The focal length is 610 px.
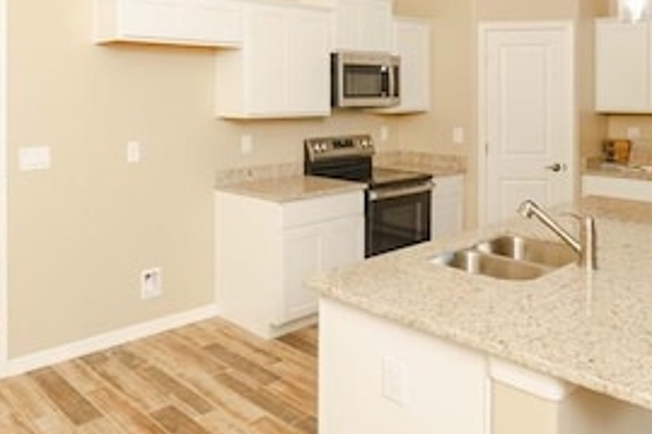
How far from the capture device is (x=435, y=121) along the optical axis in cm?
561

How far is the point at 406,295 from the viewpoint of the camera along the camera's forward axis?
203cm

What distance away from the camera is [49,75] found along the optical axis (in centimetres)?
322

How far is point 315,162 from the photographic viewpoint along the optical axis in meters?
4.88

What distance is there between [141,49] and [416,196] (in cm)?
243

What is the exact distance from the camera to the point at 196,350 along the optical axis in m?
3.82

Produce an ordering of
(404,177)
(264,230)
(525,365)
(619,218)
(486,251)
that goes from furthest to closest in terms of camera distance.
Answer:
(404,177) → (264,230) → (619,218) → (486,251) → (525,365)

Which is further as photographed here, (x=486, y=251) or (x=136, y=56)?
(x=136, y=56)

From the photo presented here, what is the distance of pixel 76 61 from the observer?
3317 millimetres

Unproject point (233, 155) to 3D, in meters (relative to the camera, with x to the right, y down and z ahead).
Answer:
(-0.69, -0.46, 4.32)

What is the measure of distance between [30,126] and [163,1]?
1.06m

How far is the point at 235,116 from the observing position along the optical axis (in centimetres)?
412

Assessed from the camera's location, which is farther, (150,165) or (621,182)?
(621,182)

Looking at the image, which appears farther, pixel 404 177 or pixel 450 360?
pixel 404 177

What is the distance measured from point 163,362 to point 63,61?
6.06 ft

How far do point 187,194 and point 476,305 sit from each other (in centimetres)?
254

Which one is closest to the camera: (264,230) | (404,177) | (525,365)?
(525,365)

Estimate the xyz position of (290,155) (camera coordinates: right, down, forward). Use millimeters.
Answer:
(-303, -497, 4727)

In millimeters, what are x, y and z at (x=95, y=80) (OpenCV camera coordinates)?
(-1395, -820, 3431)

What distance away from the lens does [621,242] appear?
2.81m

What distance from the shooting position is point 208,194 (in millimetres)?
4208

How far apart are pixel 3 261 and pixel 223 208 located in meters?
1.50

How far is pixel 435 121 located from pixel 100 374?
3555 millimetres
